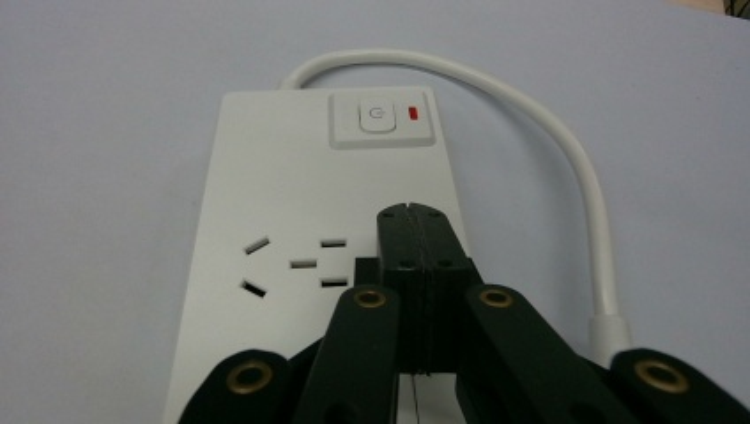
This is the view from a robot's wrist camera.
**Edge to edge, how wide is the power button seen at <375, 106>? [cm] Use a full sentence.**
The power button seen at <375, 106> has a width of 1.3 centimeters.

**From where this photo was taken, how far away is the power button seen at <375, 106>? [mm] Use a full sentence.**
Relative to the camera, the power button seen at <375, 106> sits at a depth of 149 millimeters.

